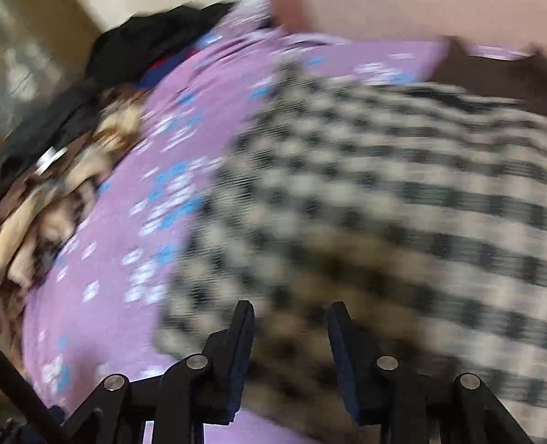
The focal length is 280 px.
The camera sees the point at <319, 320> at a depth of 14.4 cm.
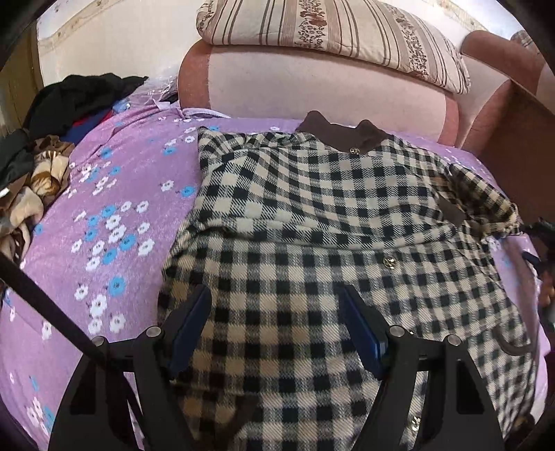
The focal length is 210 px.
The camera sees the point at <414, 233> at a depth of 21.4 cm.
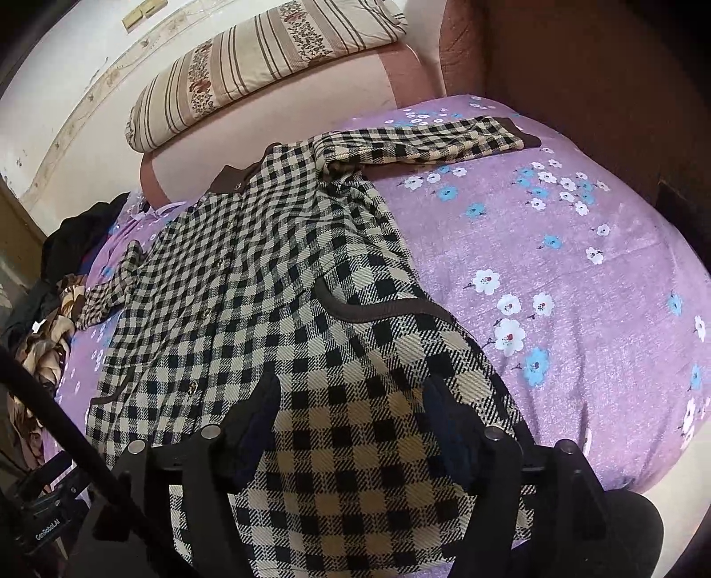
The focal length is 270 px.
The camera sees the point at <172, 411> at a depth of 20.6 cm.
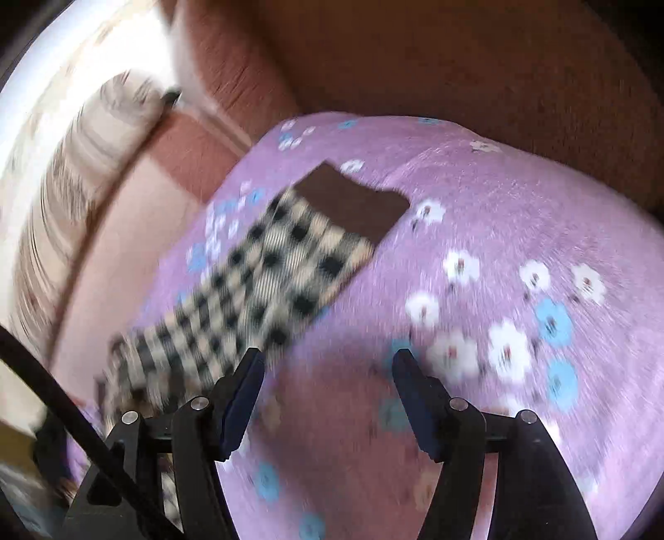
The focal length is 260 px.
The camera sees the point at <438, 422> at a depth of 6.5 cm.
